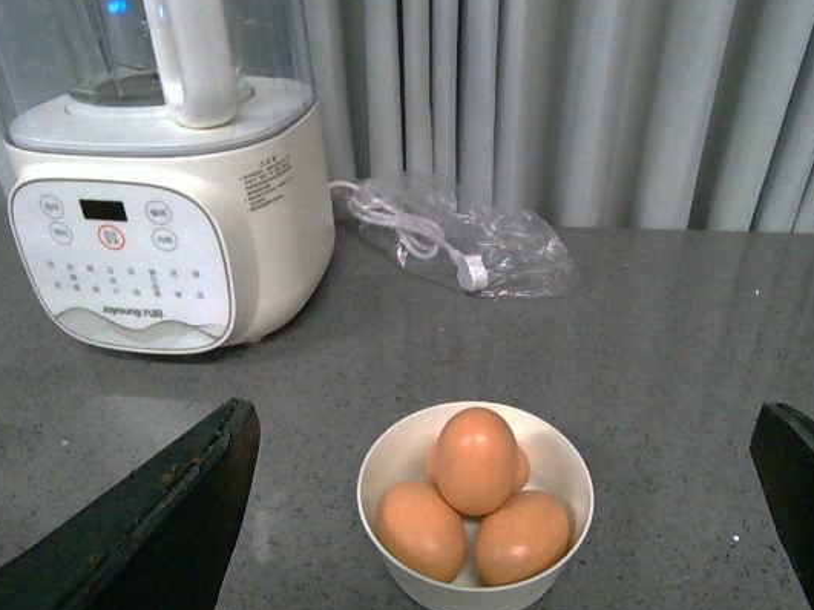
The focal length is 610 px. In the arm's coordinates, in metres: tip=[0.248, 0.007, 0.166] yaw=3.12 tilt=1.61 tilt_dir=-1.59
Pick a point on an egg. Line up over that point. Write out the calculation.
Egg: pixel (475, 460)
Going straight down, the gripper lands: below the picture
Offset right in the picture ~ 0.002 m
Offset up in the picture ~ 0.141 m
Picture right, in the arm's axes = (cos(yaw), sin(yaw)) = (cos(3.12), sin(3.12)) = (-1.000, 0.022)
Picture up, in the arm's axes = (-sin(yaw), cos(yaw)) = (-0.022, -1.000)
Move = offset right * picture right + offset up * picture up = 0.002 * (-1.000, 0.022) + 0.141 * (-0.022, -1.000) = (-0.005, -0.141) m
Target = tip + move = (0.248, 0.007) + (-0.005, -0.141) = (0.243, -0.134) m
Length of the move = sqrt((-0.005)**2 + (-0.141)**2) = 0.141 m
Lined up to begin with (within 0.02 m)? 0.141 >= 0.02, so no
